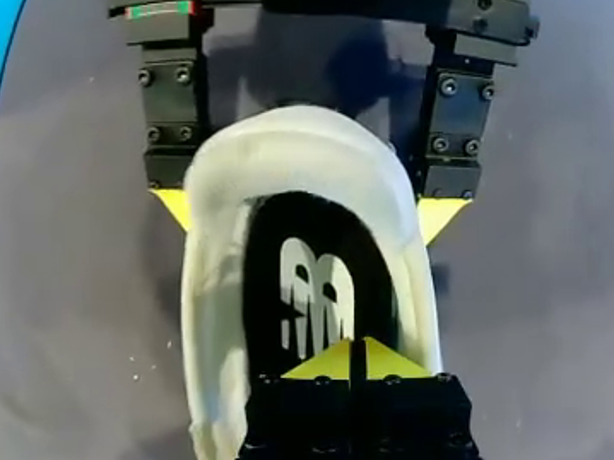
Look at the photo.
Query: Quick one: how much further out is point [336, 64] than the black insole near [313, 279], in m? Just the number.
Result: 0.039
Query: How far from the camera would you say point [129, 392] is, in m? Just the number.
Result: 0.177
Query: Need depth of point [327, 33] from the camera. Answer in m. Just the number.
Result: 0.171
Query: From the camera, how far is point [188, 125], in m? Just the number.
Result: 0.111
